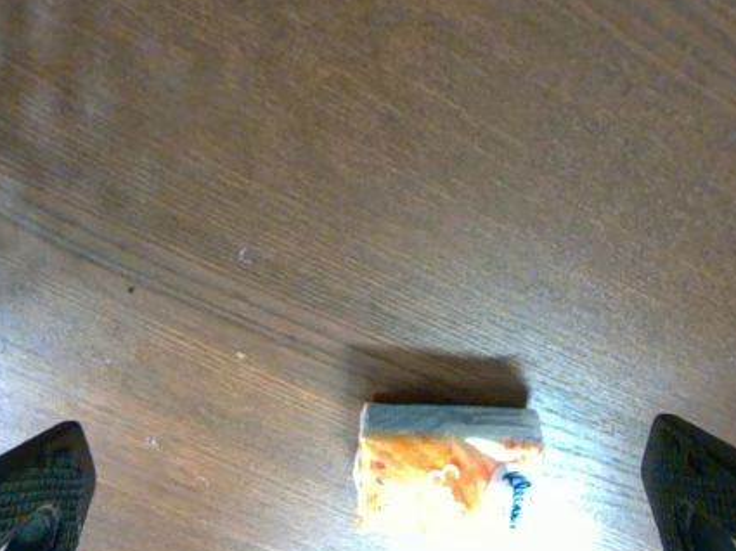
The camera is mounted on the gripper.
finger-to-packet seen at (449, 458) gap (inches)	5
